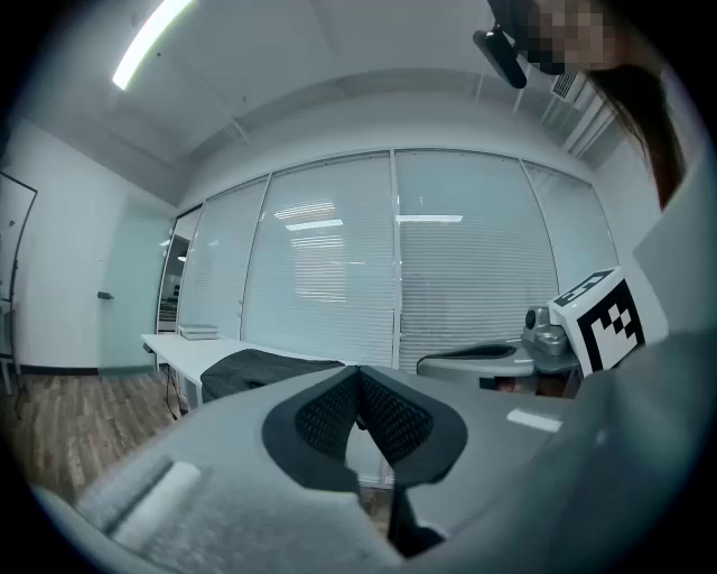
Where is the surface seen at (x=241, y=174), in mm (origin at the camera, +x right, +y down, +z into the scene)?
(-1313, -1247, 1485)

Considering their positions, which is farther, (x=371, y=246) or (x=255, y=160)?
(x=255, y=160)

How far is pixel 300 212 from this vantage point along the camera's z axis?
119.2cm

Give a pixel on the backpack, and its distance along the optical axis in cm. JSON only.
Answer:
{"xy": [260, 366], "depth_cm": 51.9}

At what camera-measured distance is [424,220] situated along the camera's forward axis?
0.994 meters

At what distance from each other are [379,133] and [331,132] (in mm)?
492

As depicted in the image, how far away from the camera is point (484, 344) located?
0.160 meters

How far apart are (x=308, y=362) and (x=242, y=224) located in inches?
54.57

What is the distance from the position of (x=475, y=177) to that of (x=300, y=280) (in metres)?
1.467

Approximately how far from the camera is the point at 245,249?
1.231 meters

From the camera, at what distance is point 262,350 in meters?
0.941

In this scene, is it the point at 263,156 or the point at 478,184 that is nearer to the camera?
the point at 478,184

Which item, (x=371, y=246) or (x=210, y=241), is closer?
(x=371, y=246)

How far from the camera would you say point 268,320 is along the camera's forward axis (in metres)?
1.076

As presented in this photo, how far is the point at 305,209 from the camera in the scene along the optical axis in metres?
1.189

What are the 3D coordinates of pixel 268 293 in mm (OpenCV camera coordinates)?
(-633, 60, 1114)

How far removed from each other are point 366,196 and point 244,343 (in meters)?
1.336

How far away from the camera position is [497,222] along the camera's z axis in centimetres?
89.9
